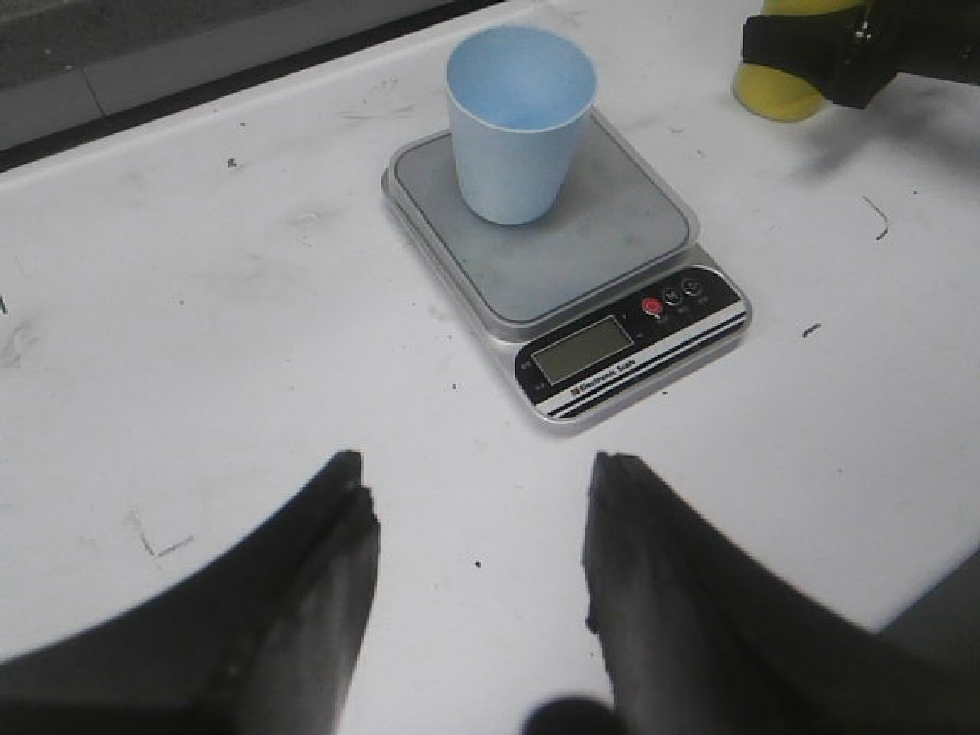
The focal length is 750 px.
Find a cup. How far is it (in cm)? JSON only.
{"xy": [518, 80], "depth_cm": 40.4}
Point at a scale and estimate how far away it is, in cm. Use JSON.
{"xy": [597, 302], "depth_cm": 41.5}
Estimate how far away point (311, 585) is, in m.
0.086
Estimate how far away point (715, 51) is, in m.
0.575
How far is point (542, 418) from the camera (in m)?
0.382
